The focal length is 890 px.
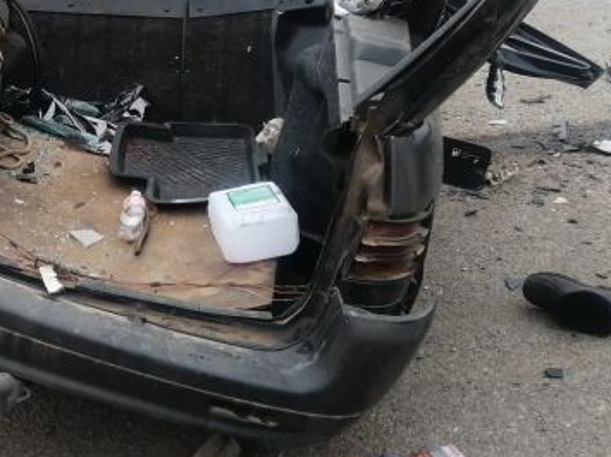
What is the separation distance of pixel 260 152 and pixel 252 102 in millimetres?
393

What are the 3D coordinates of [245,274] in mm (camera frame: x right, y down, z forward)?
(-172, 128, 2545)

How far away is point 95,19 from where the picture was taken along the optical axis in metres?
3.66

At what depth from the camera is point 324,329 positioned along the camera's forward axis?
7.25 ft

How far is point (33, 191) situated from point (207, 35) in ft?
3.72

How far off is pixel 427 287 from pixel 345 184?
1.24m

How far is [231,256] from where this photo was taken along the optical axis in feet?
8.36

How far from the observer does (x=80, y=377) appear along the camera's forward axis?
2148mm

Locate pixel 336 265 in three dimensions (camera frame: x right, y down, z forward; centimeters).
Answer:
(7, 9, 225)

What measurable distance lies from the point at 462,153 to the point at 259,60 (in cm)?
104

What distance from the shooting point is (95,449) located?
2591 mm

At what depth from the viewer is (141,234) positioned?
268 centimetres

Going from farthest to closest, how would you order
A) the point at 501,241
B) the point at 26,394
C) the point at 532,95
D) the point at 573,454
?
1. the point at 532,95
2. the point at 501,241
3. the point at 573,454
4. the point at 26,394

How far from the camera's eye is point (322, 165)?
8.81 ft

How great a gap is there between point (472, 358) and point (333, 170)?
0.86 meters

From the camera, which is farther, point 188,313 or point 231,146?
point 231,146

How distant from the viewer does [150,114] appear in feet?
12.4

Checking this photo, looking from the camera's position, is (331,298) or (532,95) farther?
(532,95)

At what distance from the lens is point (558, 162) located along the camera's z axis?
15.4 feet

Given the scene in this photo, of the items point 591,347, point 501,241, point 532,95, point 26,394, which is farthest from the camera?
point 532,95

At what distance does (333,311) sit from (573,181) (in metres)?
2.60

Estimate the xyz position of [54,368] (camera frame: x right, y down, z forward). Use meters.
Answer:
(-0.61, 0.34, 2.14)

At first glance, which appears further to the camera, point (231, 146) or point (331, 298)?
point (231, 146)
